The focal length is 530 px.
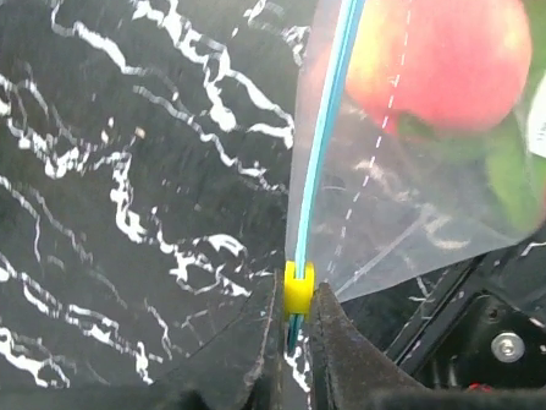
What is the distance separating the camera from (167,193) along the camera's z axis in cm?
38.5

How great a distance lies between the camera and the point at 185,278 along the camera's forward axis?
389 mm

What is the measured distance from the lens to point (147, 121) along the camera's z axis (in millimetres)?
383

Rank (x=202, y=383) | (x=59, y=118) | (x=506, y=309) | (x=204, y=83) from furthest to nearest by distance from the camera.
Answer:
(x=59, y=118) → (x=204, y=83) → (x=506, y=309) → (x=202, y=383)

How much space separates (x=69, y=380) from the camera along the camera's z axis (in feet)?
1.388

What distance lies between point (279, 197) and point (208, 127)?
0.227ft

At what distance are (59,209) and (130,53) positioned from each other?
12.9 cm

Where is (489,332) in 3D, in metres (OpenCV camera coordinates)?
(0.143, 0.084, 0.339)

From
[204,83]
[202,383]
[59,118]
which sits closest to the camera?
[202,383]

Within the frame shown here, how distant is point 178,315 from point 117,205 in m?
0.093

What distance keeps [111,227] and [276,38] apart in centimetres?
18.1

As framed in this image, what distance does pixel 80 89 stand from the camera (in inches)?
15.46

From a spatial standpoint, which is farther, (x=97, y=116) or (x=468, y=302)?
(x=97, y=116)

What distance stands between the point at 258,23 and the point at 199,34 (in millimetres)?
42

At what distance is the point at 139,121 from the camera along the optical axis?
38.4cm

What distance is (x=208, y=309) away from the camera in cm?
38.7

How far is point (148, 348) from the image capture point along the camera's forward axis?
40.3 centimetres

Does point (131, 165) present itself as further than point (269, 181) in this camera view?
Yes

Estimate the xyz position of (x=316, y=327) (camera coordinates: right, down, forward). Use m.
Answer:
(0.009, 0.024, 0.103)

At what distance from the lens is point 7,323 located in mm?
431

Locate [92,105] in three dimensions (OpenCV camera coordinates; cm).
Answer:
(-13.0, -7.1, 39.1)

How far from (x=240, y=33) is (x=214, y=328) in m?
0.208
